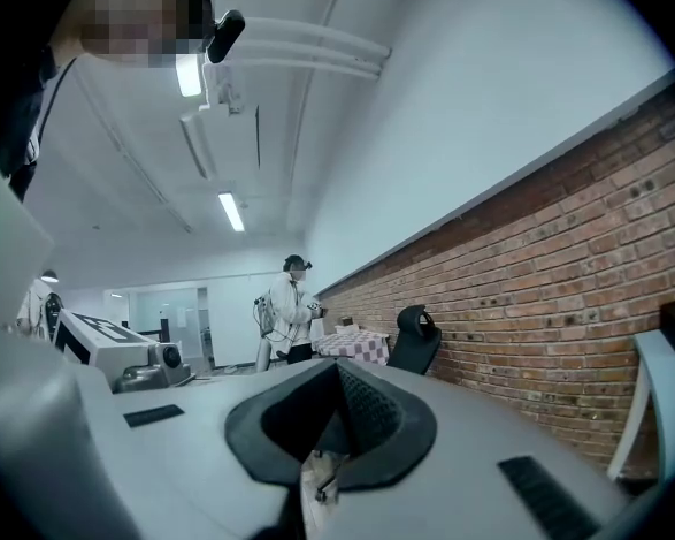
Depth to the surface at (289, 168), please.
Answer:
7.9 feet
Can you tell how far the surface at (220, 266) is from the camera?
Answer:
12.1 feet
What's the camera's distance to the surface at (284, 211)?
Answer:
11.4 feet
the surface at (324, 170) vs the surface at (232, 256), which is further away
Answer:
the surface at (232, 256)
